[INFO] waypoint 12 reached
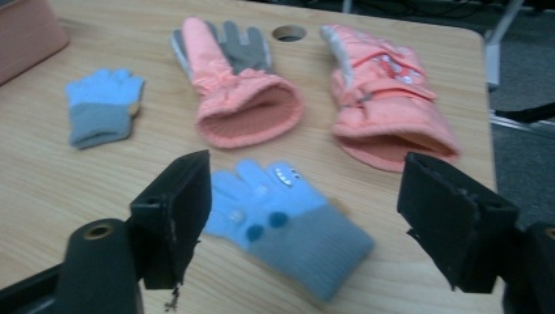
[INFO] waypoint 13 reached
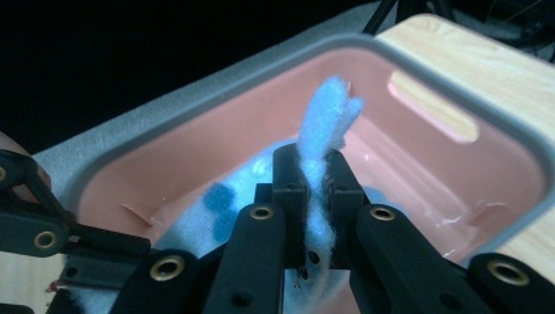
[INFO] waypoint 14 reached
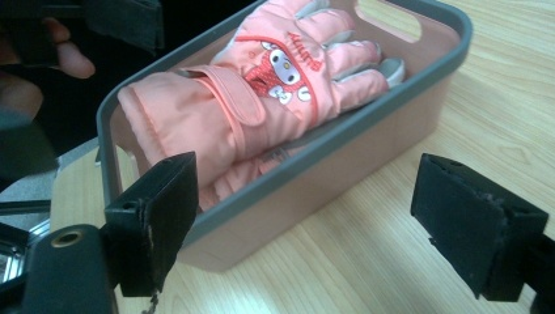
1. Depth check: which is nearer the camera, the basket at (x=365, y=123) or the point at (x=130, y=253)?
the point at (x=130, y=253)
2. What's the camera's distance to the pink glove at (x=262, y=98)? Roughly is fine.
18 cm
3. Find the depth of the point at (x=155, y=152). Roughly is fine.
14 cm
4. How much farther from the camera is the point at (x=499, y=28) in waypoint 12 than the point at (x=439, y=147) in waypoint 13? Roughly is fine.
112 cm
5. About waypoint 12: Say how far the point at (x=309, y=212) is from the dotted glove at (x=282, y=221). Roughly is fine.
2 cm
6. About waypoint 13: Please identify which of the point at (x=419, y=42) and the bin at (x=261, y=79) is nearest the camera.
the bin at (x=261, y=79)
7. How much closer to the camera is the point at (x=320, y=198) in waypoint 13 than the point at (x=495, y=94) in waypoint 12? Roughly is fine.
115 cm
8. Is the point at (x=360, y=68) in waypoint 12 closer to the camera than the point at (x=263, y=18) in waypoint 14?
no
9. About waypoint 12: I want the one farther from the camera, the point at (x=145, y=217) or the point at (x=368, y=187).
the point at (x=368, y=187)
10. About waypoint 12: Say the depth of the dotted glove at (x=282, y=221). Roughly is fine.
21 cm
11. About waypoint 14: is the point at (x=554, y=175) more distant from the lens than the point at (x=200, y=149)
yes
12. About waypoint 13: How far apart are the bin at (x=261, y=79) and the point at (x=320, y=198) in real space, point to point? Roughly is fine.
18 cm
